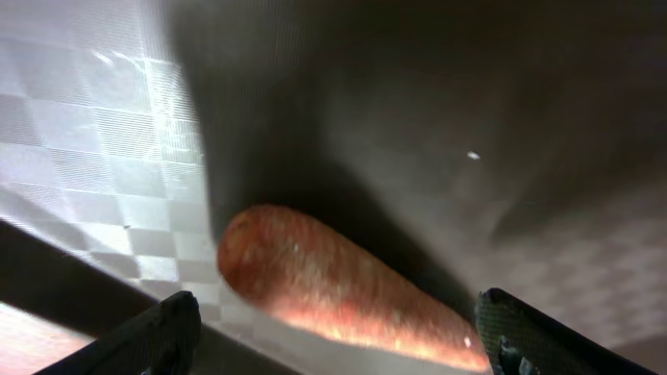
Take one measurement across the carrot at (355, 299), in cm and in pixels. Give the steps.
Actual size ~ 2.5 cm
Endpoints: (332, 339), (380, 260)
Apparent size = sqrt((380 - 332)**2 + (339 - 260)**2) = 92 px
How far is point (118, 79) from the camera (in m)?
0.07
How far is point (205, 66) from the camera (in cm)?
6.9
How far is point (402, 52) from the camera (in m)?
0.07
